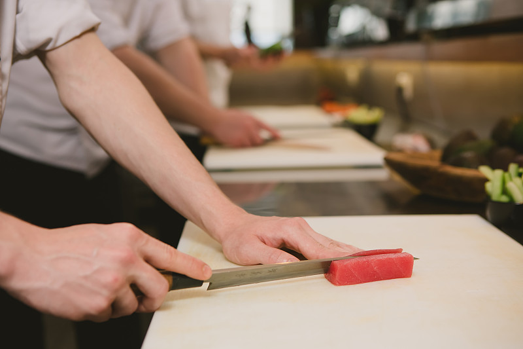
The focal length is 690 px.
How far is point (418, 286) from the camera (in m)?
0.876
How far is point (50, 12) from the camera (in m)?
1.006
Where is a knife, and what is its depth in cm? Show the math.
Pixel: (252, 274)
Edges: (133, 287), (415, 258)
Span in the image = sqrt((415 - 133)^2 + (287 - 258)^2) = 283 px
Physical span: about 35.5 cm
Depth = focal length * physical span / span in the image = 690 * 35.5 / 283 = 86.6 cm
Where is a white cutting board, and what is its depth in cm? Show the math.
Pixel: (300, 156)
Edges: (203, 159), (381, 148)
Span in the image = sqrt((381 - 203)^2 + (159 - 148)^2) = 178 px
Physical span: about 39.5 cm
Depth = focal length * physical span / span in the image = 690 * 39.5 / 178 = 153.1 cm
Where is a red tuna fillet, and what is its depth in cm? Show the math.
Pixel: (371, 267)
Edges: (325, 274), (413, 260)
Span in the image = sqrt((413 - 325)^2 + (274 - 260)^2) = 89 px
Physical span: about 11.4 cm
Depth = focal length * physical span / span in the image = 690 * 11.4 / 89 = 88.4 cm
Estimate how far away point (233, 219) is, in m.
0.963
